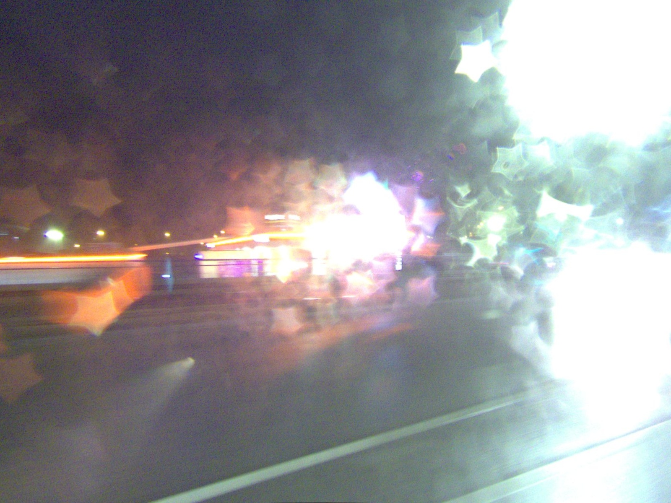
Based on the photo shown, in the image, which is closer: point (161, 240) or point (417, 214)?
point (417, 214)

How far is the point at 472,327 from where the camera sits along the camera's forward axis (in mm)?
8249

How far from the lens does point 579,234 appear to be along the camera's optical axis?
5752cm

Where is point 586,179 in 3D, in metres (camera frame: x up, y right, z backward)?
(3.54, 12.76, -21.39)

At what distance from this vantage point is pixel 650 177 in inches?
806

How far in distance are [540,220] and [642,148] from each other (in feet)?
17.5

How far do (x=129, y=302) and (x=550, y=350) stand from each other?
31.2 feet

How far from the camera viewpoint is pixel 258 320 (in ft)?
27.3

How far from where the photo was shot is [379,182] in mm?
12087

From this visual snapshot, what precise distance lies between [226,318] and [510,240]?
5396 cm

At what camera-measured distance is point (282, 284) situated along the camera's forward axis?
31.2 feet

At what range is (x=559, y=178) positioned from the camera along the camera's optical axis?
24.8 meters

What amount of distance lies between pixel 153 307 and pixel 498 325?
293 inches

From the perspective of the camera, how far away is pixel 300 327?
7652 millimetres

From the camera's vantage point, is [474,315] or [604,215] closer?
[474,315]

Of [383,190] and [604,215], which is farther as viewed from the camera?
[604,215]

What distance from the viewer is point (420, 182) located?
13.4m

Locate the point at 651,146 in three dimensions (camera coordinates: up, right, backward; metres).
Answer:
(4.70, 14.64, -19.65)

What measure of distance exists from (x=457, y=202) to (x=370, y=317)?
7929 mm

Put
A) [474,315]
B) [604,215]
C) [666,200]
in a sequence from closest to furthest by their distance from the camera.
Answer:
[474,315]
[604,215]
[666,200]

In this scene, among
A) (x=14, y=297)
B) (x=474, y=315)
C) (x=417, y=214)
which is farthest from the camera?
(x=417, y=214)

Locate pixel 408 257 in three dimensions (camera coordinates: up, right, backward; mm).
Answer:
(-268, 3105, -17721)

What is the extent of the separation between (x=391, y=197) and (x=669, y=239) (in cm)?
5529
